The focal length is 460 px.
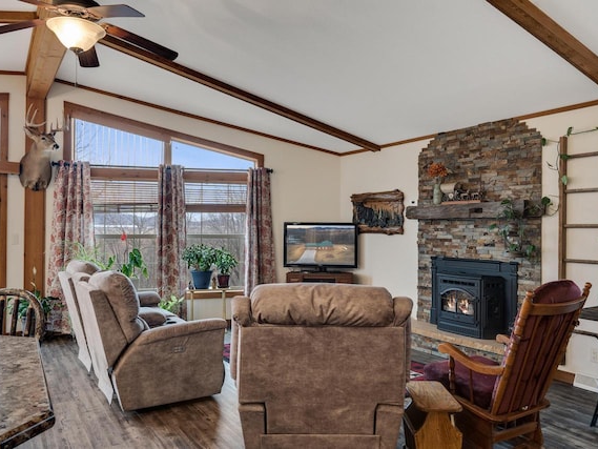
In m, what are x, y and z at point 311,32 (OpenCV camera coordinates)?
(0.10, -1.52, 3.66)

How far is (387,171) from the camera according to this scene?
249 inches

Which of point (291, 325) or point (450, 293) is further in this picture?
point (450, 293)

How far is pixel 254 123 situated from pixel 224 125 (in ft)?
1.74

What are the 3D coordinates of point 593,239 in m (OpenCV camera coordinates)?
(2.59, 0.13, 4.05)

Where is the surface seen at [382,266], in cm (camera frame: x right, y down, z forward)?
(115, 58, 639)

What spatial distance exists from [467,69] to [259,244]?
12.5 feet

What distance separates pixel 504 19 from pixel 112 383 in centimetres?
374

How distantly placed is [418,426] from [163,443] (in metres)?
1.60

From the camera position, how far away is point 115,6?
279cm

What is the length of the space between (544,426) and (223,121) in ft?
17.2

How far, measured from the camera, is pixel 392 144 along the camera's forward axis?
6212 millimetres

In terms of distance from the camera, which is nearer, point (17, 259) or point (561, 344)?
point (561, 344)

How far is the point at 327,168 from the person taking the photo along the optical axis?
7.24 m

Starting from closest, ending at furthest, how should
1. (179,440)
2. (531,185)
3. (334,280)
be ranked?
(179,440) → (531,185) → (334,280)

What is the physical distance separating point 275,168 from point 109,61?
2756 millimetres

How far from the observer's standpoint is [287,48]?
4.01 m

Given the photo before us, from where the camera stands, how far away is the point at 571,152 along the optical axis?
4.22 m

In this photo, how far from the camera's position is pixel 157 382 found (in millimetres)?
3416

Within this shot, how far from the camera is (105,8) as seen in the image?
9.34 feet

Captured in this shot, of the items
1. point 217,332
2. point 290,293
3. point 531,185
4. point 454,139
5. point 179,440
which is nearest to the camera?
point 290,293

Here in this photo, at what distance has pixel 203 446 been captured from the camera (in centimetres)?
293

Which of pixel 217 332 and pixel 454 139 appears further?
pixel 454 139
